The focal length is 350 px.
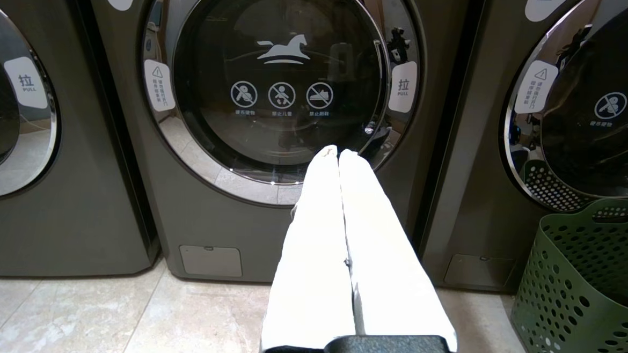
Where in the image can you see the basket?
(589, 288)

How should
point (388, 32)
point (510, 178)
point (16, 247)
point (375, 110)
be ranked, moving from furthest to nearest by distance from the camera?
point (16, 247), point (510, 178), point (375, 110), point (388, 32)

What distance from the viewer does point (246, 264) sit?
924 millimetres

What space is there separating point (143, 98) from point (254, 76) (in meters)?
0.220

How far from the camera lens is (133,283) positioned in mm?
959

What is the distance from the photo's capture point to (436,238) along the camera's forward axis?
2.948 ft

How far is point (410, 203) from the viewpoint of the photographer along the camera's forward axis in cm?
84.5

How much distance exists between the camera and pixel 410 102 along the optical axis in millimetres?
702

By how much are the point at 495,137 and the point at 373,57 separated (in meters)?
0.299

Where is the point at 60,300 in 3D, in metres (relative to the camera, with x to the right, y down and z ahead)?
(-0.674, 0.329, 0.908)

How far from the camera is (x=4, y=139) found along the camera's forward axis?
0.730 metres

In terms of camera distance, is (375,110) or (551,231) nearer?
(375,110)

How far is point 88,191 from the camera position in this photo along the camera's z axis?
2.654ft

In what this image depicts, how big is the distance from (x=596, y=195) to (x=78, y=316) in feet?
4.096

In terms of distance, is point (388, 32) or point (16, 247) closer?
point (388, 32)

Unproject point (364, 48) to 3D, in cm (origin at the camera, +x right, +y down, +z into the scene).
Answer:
(9.1, -23.4, 64.8)

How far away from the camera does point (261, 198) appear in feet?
2.616

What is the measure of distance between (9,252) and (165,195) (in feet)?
1.601
